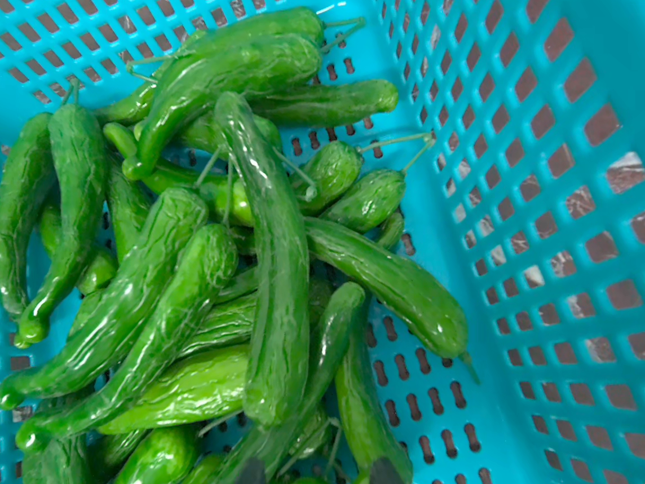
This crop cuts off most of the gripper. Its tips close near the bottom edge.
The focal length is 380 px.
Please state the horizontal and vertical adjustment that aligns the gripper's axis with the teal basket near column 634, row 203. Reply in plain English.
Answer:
Aligning the claw with the teal basket near column 634, row 203 in the tool frame takes 6.9 cm right and 6.2 cm up.
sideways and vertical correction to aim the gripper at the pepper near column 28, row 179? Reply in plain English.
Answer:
Move the gripper 14.6 cm left and 3.7 cm up.
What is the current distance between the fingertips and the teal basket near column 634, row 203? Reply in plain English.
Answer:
Around 9.4 cm, I'd say.
